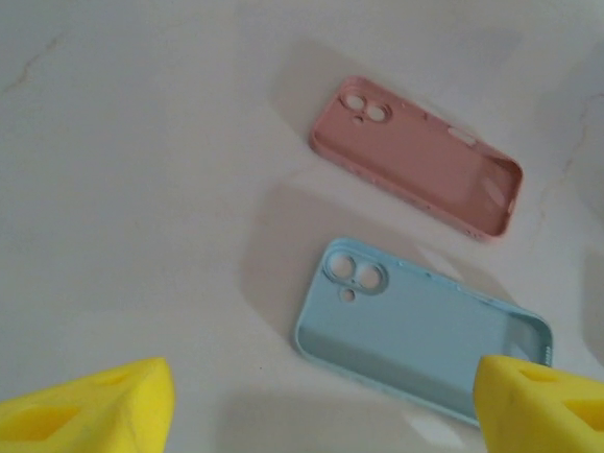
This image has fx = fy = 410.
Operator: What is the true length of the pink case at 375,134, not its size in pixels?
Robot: Around 15.2 cm.
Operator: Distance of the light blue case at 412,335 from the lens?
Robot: Around 24.0 cm.
